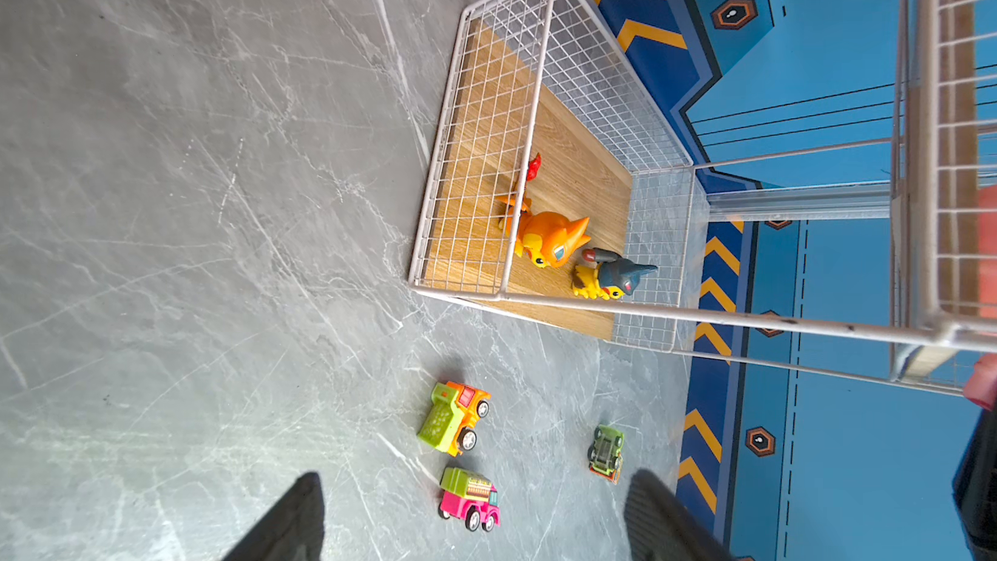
the green car at pixel (604, 452) left-right relation to gripper:
Right
jaw tip to the pink car at pixel (471, 492) distance:
22.4 centimeters
L/R offset from the fingertips to the orange-and-green car at pixel (459, 401):
Left by 1.1 centimeters
the orange-and-green car at pixel (459, 401) approach-axis distance ahead of gripper:
15.1 centimeters
TCP advance needed to reach the green car at pixel (604, 452):
26.4 centimeters
